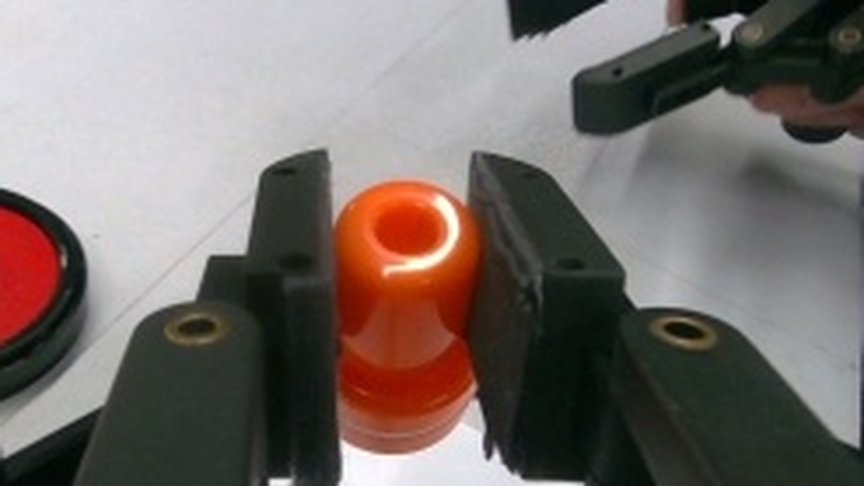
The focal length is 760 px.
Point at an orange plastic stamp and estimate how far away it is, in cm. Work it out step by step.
Position in the image: (404, 229)
Opposite edges: (407, 183), (407, 452)
Apparent size = 452 − 183 = 269 px
True size ≈ 3.9 cm
Depth = focal length × true size ÷ apparent size = 760 × 3.9 ÷ 269 = 11.0 cm
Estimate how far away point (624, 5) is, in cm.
40.6
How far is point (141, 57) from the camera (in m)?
0.289
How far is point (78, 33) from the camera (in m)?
0.293
